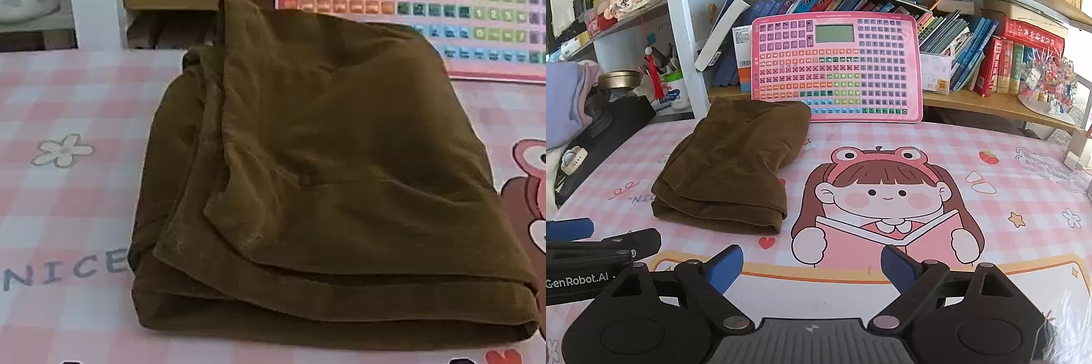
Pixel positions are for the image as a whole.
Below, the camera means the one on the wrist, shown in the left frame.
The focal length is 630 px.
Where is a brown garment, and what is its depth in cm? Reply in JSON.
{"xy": [325, 186], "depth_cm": 27.3}
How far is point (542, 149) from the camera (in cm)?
38.6
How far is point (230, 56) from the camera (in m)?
0.326
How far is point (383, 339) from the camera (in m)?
0.262
